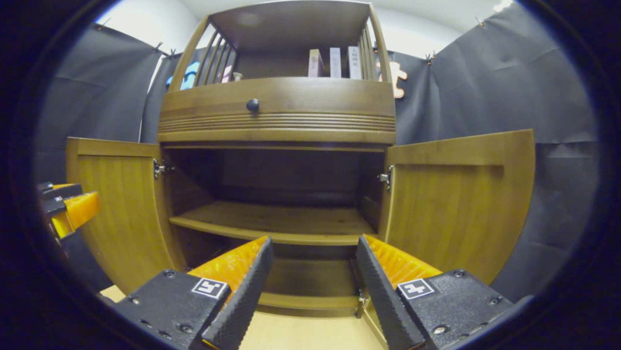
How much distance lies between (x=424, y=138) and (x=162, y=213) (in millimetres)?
1248

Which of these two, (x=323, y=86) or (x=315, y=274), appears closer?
(x=323, y=86)

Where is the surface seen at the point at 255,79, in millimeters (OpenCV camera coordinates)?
(-118, -227, 344)

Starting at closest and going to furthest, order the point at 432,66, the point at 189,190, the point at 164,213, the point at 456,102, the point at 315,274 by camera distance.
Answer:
the point at 164,213 → the point at 189,190 → the point at 315,274 → the point at 456,102 → the point at 432,66

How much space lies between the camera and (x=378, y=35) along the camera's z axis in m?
0.357

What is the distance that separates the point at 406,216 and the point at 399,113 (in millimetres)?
887

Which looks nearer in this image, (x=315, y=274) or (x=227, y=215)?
(x=227, y=215)

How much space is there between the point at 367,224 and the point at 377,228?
0.233ft

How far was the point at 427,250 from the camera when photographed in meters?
0.215

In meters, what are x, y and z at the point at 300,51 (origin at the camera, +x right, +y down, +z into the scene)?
(-0.049, -0.631, 0.692)

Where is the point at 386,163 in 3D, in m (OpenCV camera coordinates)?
(0.154, -0.025, 0.363)

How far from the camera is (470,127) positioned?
64.2 cm

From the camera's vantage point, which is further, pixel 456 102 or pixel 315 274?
pixel 456 102

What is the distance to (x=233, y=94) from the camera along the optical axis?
0.345 meters

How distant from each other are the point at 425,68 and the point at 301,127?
1.270 m

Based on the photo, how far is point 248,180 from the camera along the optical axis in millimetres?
677

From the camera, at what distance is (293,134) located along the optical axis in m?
0.342

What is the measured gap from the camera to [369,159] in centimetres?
51.1

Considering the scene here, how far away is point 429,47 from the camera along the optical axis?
0.961m

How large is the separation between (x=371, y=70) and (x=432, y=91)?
0.815 m

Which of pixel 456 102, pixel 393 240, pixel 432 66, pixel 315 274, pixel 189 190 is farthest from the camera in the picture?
pixel 432 66

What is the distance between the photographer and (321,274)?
0.635 m

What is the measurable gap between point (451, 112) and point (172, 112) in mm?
1241
